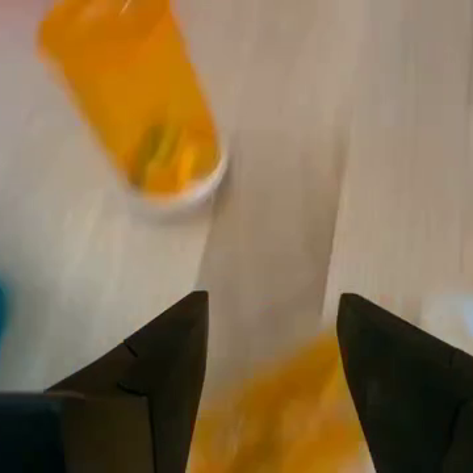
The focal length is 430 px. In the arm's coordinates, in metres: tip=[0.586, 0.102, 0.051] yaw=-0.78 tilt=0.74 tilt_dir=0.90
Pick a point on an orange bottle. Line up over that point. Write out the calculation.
Orange bottle: at (280, 414)
Going straight down, the gripper lands at: (277, 340)
Offset right in the picture: about 0.000 m
Offset up in the picture: about -0.024 m
Picture right, in the arm's axes = (cos(yaw), sin(yaw)) = (cos(-0.78), sin(-0.78)) = (0.711, -0.703)
Picture up, in the arm's axes = (-sin(yaw), cos(yaw)) = (0.703, 0.711)
Move = offset right * picture right + offset up * picture up = 0.000 * (0.711, -0.703) + (-0.024) * (0.703, 0.711) = (-0.017, -0.017) m
Goal = tip + move = (0.586, 0.102) + (-0.017, -0.017) = (0.569, 0.085) m
Length of the move = sqrt((-0.017)^2 + (-0.017)^2) = 0.024 m
Already lined up (within 0.02 m)? 0.024 >= 0.02, so no
